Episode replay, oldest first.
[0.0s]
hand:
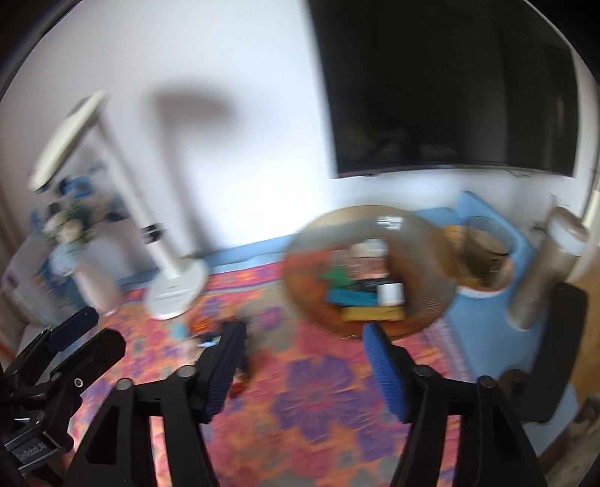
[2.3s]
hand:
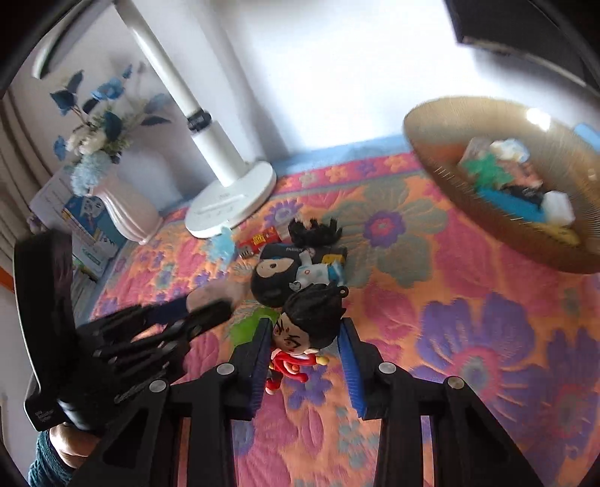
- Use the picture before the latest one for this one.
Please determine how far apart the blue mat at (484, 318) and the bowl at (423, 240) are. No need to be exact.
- 173 mm
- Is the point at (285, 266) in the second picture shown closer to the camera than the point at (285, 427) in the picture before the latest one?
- yep
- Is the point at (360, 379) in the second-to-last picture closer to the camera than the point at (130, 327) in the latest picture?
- nope
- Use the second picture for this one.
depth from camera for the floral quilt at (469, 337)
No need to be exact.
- 115 mm
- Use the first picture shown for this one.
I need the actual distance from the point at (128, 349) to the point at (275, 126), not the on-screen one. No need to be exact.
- 513 mm
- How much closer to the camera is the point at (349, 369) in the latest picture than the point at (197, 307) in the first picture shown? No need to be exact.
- 310 mm
